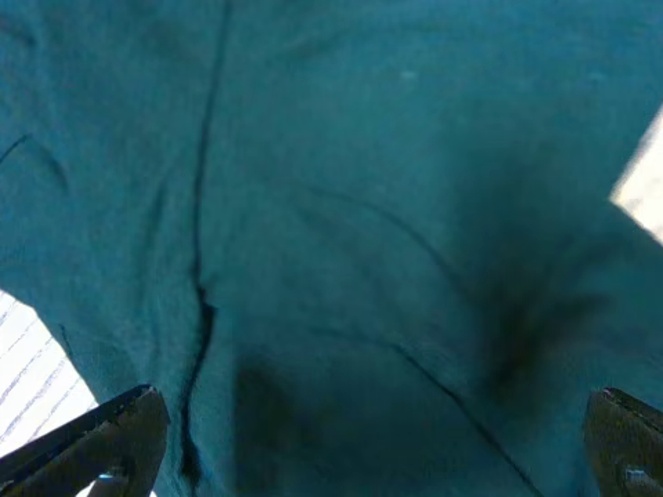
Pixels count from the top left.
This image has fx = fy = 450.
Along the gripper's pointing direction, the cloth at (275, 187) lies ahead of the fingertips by 3 inches.
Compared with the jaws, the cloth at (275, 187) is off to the left.
